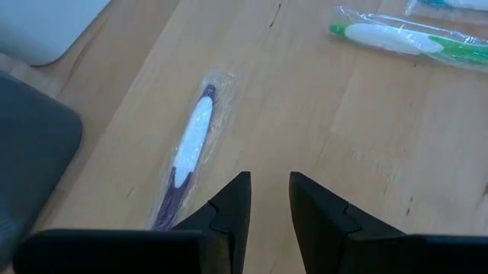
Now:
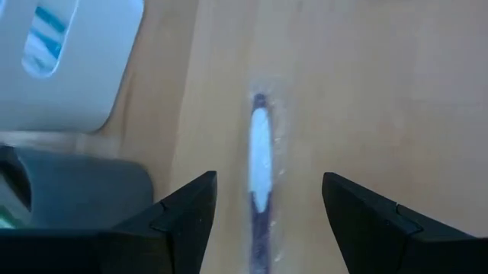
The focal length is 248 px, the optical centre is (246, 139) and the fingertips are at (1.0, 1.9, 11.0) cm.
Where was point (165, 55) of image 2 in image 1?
[139, 22]
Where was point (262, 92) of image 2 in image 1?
[215, 84]
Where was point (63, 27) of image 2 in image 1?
out of view
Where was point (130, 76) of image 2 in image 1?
[98, 26]
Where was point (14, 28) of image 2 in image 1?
out of view
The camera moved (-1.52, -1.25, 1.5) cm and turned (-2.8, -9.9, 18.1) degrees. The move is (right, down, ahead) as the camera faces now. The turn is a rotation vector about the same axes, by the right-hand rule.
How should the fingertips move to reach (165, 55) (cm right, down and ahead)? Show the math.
Match in image 1: (139, 22)
Lens distortion: small, but the point shifts too little to triangulate reliably
Depth ~ 18.2 cm
Right of the camera = (x - centre x) * depth / focal length = (165 - 246) * 18.2 / 248 = -5.9 cm
Down from the camera = (y - centre y) * depth / focal length = (55 - 139) * 18.2 / 248 = -6.2 cm
From the fingertips = (right, down, depth) - fingertips = (-5.9, -6.2, 18.2) - (1.0, 1.9, 11.0) = (-6.9, -8.1, 7.2) cm
Between the fingers? no
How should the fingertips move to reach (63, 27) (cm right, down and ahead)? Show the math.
Match in image 1: out of view, so can't triangulate
Depth ~ 15.1 cm
Right of the camera ~ -11.3 cm
Down from the camera ~ -6.9 cm
From the fingertips = (right, down, depth) - fingertips = (-11.3, -6.9, 15.1) - (1.0, 1.9, 11.0) = (-12.3, -8.8, 4.1) cm
Between the fingers? no
